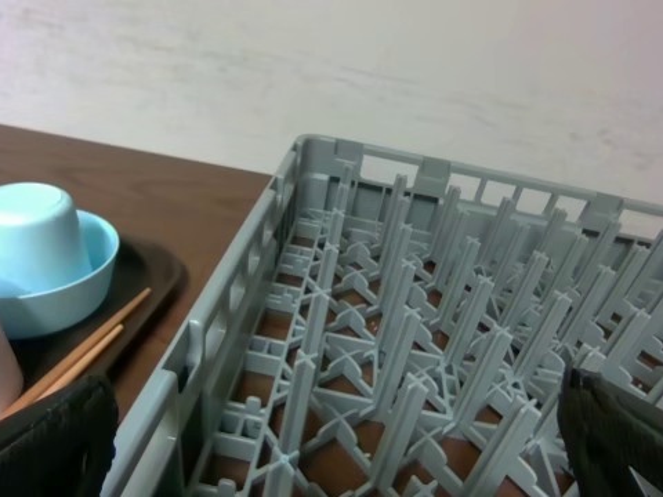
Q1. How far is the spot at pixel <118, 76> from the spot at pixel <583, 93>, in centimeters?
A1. That's roughly 57.4 centimeters.

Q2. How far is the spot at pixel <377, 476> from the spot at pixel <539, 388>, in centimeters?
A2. That's roughly 16.1 centimeters.

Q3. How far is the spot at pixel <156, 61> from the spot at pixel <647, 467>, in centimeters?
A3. That's roughly 60.9 centimeters.

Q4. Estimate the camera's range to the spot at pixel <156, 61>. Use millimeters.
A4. The spot at pixel <156, 61> sits about 548 millimeters away.

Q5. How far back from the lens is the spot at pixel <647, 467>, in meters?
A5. 0.065 meters.

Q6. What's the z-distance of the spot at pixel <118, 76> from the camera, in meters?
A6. Approximately 0.560 meters.

